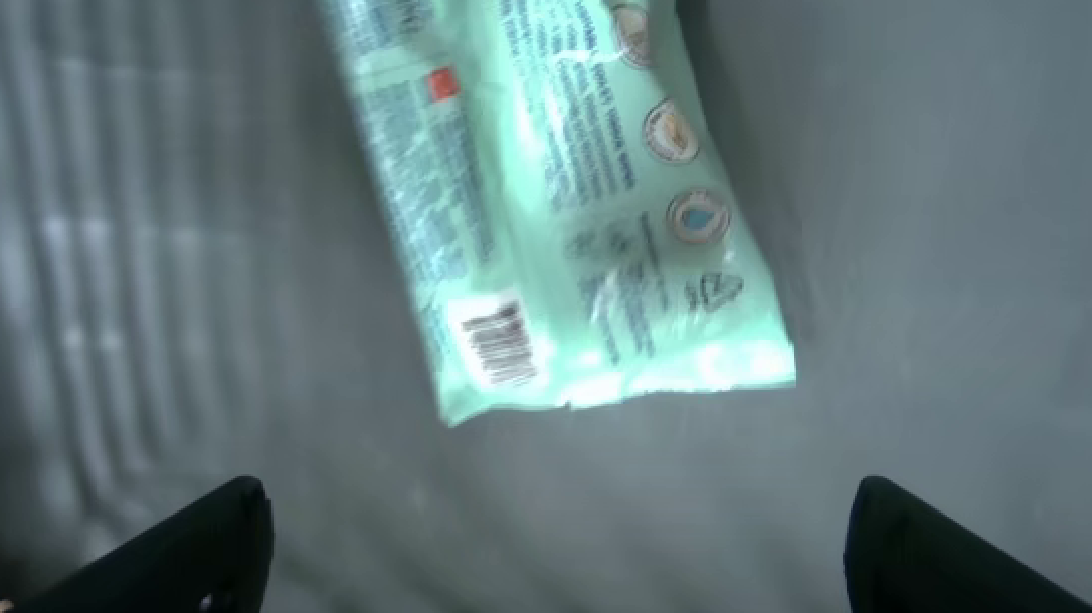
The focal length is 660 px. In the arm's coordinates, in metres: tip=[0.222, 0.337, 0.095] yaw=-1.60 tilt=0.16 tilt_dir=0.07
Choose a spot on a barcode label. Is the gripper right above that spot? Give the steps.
Barcode label: at (489, 320)
Where the gripper would land: (548, 364)
Gap right in the picture ≈ -0.013 m
Gap up in the picture ≈ 0.011 m
Picture right, in the arm's axes = (cos(yaw), sin(yaw)) = (cos(-1.60), sin(-1.60)) = (-0.029, -1.000)
Picture up, in the arm's axes = (-sin(yaw), cos(yaw)) = (1.000, -0.029)
Move = gap right × picture right + gap up × picture up = -0.013 × (-0.029, -1.000) + 0.011 × (1.000, -0.029) = (0.011, 0.013) m
Target = tip + move = (0.222, 0.337) + (0.011, 0.013) = (0.233, 0.350) m
Length of the move = √(0.011² + 0.013²) = 0.017 m
Lined up (within 0.02 m)? 0.017 < 0.02, so yes
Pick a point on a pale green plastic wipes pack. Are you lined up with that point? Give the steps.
Pale green plastic wipes pack: at (578, 252)
Where the gripper would land: (548, 364)
Gap right in the picture ≈ 0.005 m
Gap up in the picture ≈ 0.026 m
Picture right, in the arm's axes = (cos(yaw), sin(yaw)) = (cos(-1.60), sin(-1.60)) = (-0.029, -1.000)
Picture up, in the arm's axes = (-sin(yaw), cos(yaw)) = (1.000, -0.029)
Move = gap right × picture right + gap up × picture up = 0.005 × (-0.029, -1.000) + 0.026 × (1.000, -0.029) = (0.026, -0.006) m
Target = tip + move = (0.222, 0.337) + (0.026, -0.006) = (0.248, 0.331) m
Length of the move = √(0.026² + (-0.006)²) = 0.027 m
Lined up (within 0.02 m)? 0.027 ≥ 0.02, so no
